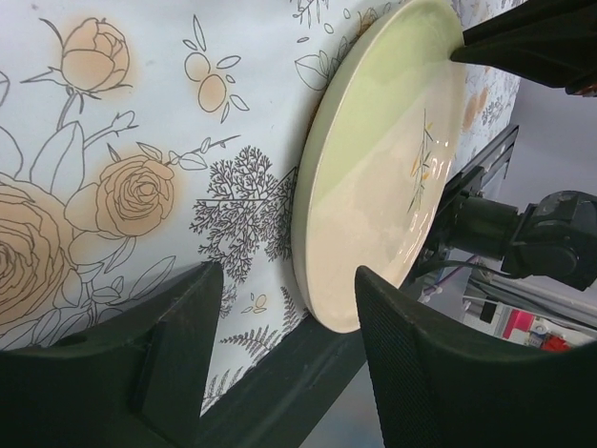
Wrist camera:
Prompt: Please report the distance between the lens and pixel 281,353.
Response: 21.8 cm

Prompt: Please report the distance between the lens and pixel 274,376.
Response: 21.9 cm

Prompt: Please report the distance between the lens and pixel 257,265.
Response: 17.4 cm

